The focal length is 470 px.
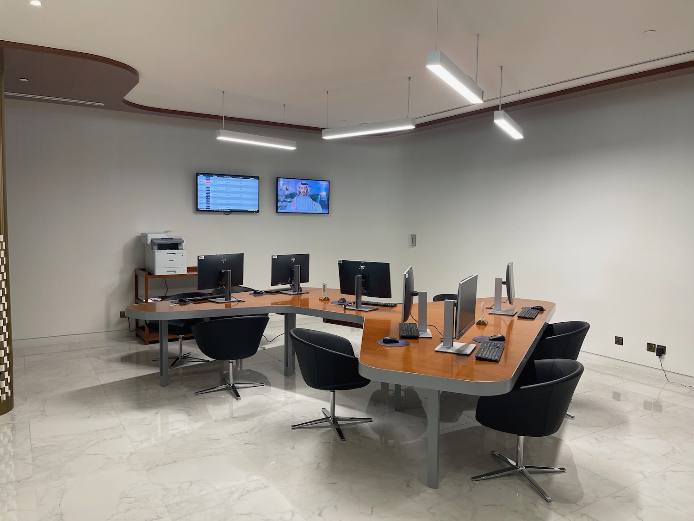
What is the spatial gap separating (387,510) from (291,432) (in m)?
1.22

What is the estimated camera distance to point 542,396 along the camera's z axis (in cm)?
269

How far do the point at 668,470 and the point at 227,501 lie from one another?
2895mm

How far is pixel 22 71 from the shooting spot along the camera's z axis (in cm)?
457

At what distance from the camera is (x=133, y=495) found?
2.79 m

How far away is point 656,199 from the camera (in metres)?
5.19

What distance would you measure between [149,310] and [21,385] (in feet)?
5.21

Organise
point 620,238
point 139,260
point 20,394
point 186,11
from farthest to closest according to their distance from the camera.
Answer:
point 139,260, point 620,238, point 20,394, point 186,11

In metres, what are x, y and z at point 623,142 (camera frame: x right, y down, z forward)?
(3.22, -1.36, 5.46)

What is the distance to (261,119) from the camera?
714cm

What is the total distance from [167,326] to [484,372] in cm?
327

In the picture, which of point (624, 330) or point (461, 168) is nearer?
point (624, 330)

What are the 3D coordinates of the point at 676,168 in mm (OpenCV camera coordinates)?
(3525, -986, 5035)

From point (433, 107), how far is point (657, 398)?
13.7 feet

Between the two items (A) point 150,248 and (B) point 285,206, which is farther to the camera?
(B) point 285,206

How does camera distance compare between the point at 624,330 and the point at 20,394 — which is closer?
the point at 20,394

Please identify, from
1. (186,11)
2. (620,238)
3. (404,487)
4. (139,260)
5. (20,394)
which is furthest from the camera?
(139,260)

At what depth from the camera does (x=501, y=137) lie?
684 cm

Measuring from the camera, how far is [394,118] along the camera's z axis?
6914 mm

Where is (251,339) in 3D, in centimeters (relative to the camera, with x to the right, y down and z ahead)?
(-90, 74, 445)

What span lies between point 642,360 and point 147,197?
6.64 meters

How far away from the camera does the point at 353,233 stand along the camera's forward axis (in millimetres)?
8484

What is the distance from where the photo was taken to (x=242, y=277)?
5207mm
